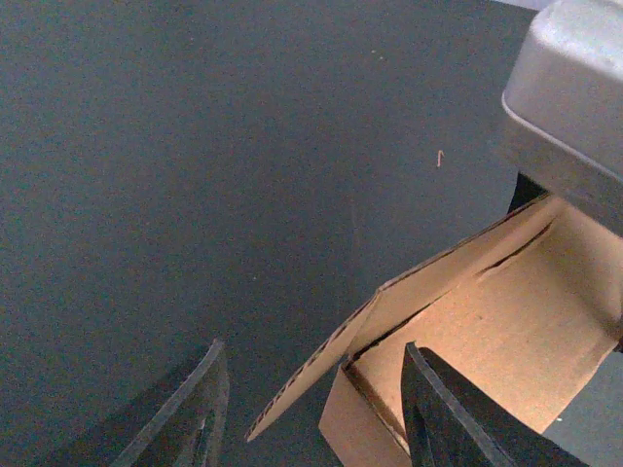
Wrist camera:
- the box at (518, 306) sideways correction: Right: 7.4 cm
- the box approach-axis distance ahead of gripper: 4.3 cm
